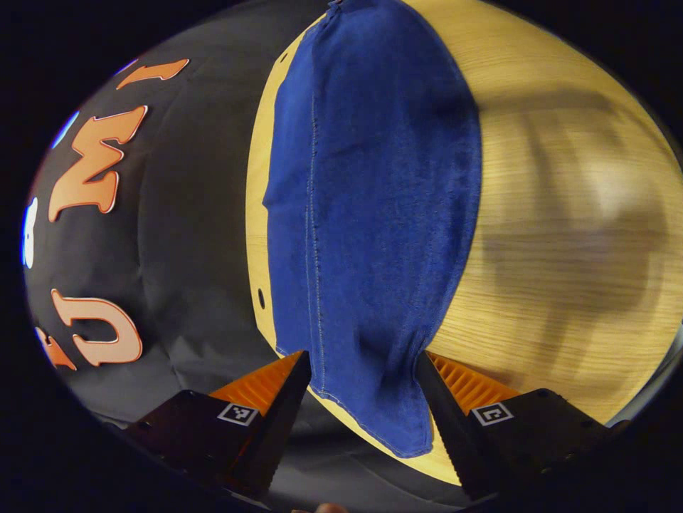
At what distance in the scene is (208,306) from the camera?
0.606 m

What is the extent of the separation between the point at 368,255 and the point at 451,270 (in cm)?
7.1

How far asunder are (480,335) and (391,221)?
103mm

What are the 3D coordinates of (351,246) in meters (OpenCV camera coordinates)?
(0.008, -0.010, 0.194)

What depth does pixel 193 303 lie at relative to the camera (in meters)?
0.578

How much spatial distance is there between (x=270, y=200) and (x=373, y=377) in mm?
338

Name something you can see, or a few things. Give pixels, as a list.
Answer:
- wooden table (563, 236)

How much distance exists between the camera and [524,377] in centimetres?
8.0

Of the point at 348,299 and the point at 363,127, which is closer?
the point at 363,127

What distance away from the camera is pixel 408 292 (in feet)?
0.474

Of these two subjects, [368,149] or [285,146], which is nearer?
[368,149]

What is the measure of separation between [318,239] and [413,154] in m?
0.140

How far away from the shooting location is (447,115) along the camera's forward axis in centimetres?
10.3

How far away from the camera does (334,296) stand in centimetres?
22.4

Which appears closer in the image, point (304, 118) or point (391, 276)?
point (391, 276)

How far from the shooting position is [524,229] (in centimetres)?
8.4

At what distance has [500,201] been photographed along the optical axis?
3.66 inches

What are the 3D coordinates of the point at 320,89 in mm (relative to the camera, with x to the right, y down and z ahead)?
(-32, -228, 204)
